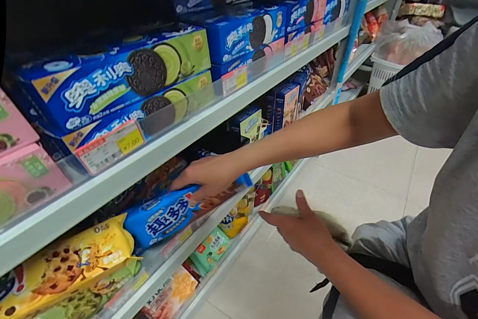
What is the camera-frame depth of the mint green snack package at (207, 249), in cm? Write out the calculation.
Edges: (226, 235), (194, 269)
Physical size across the view ≈ 14.3 cm
Size in pixels = √((226 - 194)² + (269 - 235)²) = 47 px
Focal length ≈ 240 px
Depth = focal length × physical size / size in pixels = 240 × 14.3 / 47 = 73.0 cm
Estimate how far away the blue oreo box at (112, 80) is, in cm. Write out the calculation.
Edges: (27, 95), (209, 51)
Physical size across the view ≈ 22.6 cm
Size in pixels = √((209 - 27)² + (95 - 51)²) = 187 px
Depth = focal length × physical size / size in pixels = 240 × 22.6 / 187 = 29.0 cm
